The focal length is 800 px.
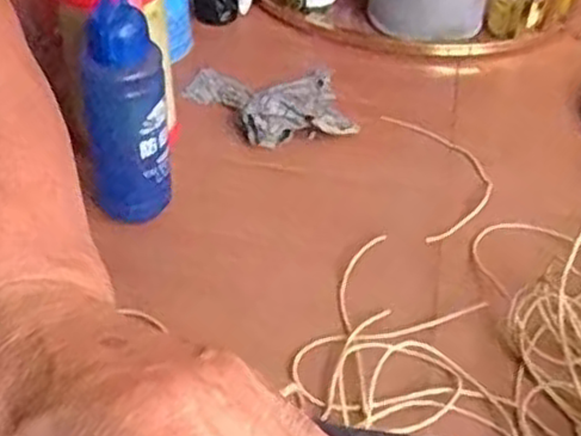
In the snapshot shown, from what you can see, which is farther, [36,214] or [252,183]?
[252,183]

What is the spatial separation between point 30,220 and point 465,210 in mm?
911

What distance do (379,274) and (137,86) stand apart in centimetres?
39.5

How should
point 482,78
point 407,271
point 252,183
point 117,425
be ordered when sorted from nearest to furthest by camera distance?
point 117,425
point 407,271
point 252,183
point 482,78

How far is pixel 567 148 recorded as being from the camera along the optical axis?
124.8 centimetres

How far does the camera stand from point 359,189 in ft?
3.812

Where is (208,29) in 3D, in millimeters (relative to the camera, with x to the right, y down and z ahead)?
(-159, -364, 1514)

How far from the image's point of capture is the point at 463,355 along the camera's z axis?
96.7cm

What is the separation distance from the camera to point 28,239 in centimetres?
27.2

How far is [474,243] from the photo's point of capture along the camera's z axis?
1.054 m

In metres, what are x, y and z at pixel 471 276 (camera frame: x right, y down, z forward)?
(0.227, 0.073, 1.020)

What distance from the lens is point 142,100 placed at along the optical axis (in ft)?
3.151

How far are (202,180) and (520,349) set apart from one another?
503 mm

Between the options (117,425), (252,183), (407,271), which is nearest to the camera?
(117,425)

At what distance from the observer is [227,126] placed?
124.3 cm

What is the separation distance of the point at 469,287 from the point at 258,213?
308 millimetres

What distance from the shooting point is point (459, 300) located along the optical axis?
995 mm

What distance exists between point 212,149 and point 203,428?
41.06 inches

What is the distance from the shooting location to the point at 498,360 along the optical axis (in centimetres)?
95.0

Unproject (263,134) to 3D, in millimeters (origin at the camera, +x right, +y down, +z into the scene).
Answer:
(-41, -123, 1168)

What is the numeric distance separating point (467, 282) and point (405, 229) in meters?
0.121

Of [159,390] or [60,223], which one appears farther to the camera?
[60,223]

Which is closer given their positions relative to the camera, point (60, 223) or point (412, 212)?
point (60, 223)
